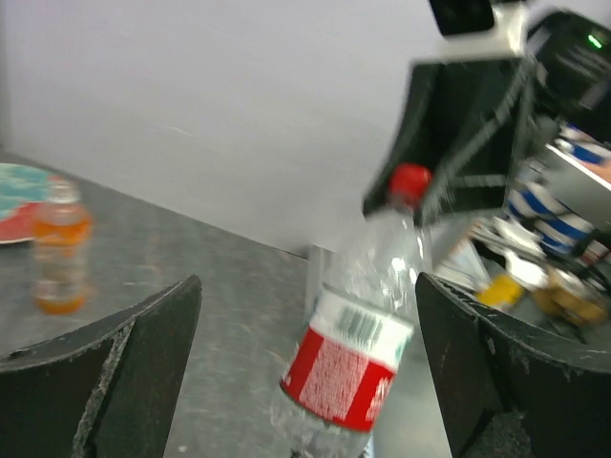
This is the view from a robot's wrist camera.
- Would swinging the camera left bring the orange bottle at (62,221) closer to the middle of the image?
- Yes.
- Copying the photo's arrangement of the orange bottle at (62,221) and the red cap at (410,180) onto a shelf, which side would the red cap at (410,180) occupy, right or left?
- Right.
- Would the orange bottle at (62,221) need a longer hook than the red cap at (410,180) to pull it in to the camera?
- Yes.
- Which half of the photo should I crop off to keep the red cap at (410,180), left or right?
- Left.
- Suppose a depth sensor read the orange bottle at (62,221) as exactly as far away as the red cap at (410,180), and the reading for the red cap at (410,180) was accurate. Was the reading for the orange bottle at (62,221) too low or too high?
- Too low.
